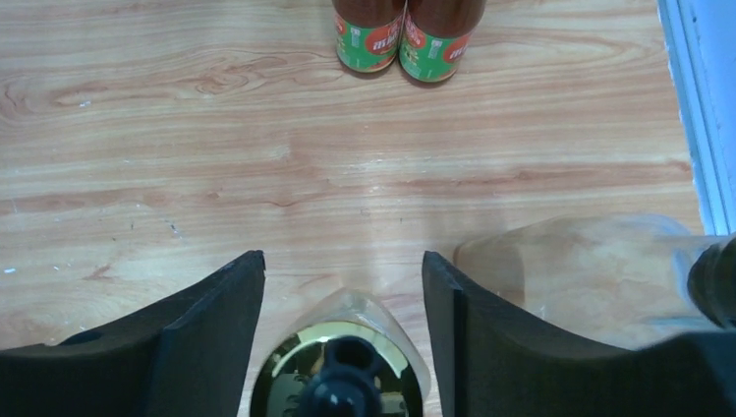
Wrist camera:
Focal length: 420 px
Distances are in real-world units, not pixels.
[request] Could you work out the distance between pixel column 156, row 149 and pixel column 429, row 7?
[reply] 25.0 cm.
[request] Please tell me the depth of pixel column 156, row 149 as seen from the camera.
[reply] 35.7 cm.
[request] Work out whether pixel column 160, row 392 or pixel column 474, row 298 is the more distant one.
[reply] Pixel column 474, row 298.
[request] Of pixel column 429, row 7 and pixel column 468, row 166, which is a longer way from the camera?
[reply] Pixel column 468, row 166.
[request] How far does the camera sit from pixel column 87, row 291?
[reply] 33.8 cm.
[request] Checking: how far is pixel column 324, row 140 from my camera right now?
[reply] 36.2 cm.
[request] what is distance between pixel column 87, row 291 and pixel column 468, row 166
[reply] 33.2 cm.
